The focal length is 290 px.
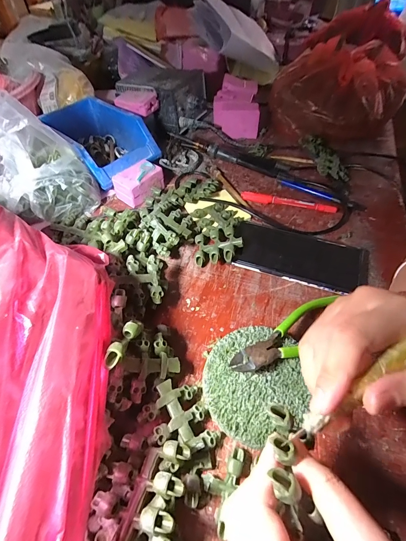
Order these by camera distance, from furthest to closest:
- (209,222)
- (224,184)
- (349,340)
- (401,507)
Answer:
1. (224,184)
2. (209,222)
3. (401,507)
4. (349,340)

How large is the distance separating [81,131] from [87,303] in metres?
0.447

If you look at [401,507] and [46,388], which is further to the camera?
[401,507]

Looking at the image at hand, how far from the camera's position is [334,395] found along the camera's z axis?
0.160m

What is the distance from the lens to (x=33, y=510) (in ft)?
0.467

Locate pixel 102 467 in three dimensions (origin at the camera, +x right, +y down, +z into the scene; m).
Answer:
(-0.072, 0.141, 0.207)

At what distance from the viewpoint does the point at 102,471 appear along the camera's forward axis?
0.206 metres

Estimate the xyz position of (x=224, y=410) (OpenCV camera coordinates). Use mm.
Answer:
(19, 121, 248)

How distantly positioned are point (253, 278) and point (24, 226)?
0.819 feet

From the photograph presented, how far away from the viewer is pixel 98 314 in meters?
0.225

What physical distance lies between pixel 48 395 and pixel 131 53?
28.86 inches

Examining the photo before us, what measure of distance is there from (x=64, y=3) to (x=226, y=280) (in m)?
0.851

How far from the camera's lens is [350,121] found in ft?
1.635

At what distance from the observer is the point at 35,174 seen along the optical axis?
1.253ft

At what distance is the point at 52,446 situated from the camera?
15.9 centimetres

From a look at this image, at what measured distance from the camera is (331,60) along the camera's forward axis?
1.709ft

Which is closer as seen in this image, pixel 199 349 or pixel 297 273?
pixel 199 349

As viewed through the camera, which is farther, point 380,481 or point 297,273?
point 297,273

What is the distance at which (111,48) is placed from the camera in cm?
65.8

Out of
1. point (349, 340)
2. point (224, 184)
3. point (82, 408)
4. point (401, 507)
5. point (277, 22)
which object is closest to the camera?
point (349, 340)

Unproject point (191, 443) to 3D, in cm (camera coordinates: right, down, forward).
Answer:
(-0.9, 13.7, 22.9)

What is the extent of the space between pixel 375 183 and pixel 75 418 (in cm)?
51.6

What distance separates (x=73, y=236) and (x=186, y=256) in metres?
0.148
